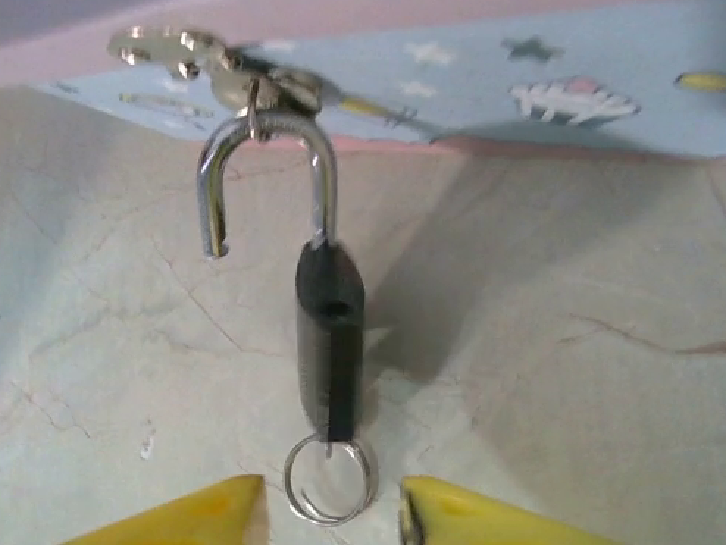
How far from the camera would you say the padlock seen at (329, 338) is? In centimetres, please.
Approx. 10.0 centimeters
What's the 3D distance the padlock seen at (329, 338) to pixel (228, 526)? In centimetres, please.
Approx. 3.7 centimeters
Distance from pixel (75, 379) to pixel (642, 340)? In centimetres, please.
Approx. 19.6 centimeters
Which is the more distant of pixel (376, 282) and pixel (228, 526)?
Pixel (376, 282)
What's the depth to pixel (75, 379)? In centimetres, please.
Approx. 21.3 centimeters
Tell me the distance from the viewpoint to pixel (642, 340). In centimetres, please.
Approx. 10.2 centimeters
What is the true 3D distance from pixel (569, 390) to pixel (72, 353)? In centimetres, please.
Approx. 18.7 centimeters
